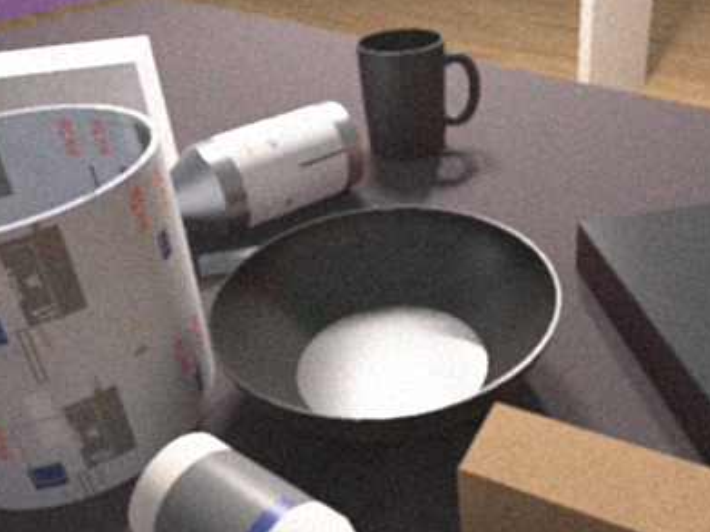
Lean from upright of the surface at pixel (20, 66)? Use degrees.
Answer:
89
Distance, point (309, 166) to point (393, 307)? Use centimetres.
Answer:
14.0
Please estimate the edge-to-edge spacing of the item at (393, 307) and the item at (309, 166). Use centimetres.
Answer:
8.5
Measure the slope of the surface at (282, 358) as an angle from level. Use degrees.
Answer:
40
